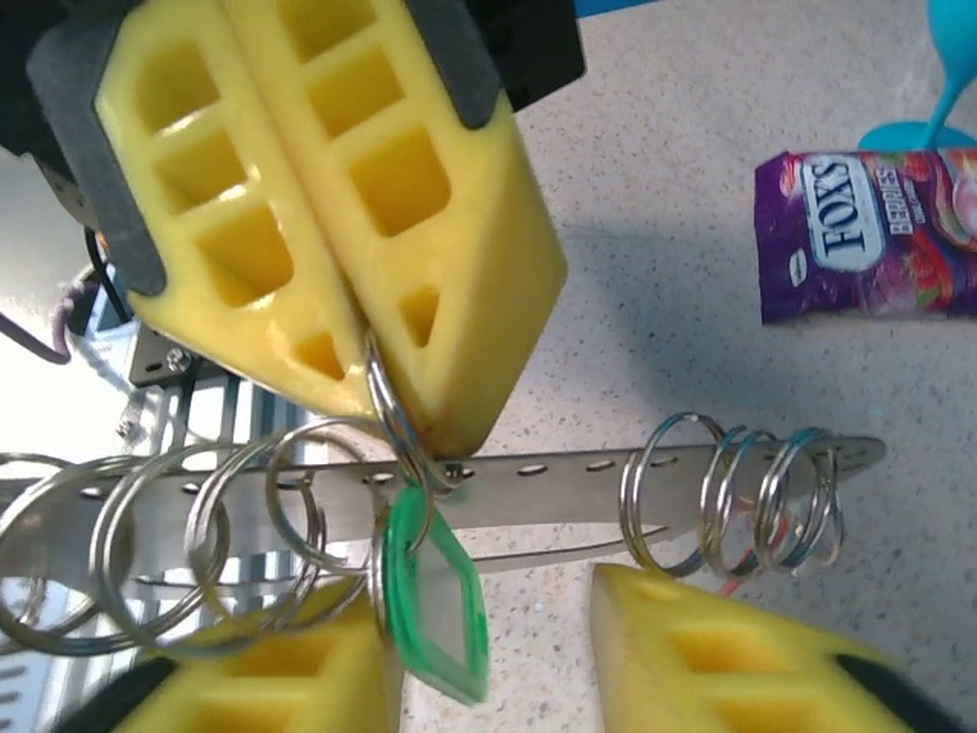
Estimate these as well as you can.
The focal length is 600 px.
1. How far does the hand need to go straight ahead to be even with the snack packet in mm?
Roughly 259 mm.
2. lateral offset of the snack packet from the gripper fingers in mm?
206 mm to the right.
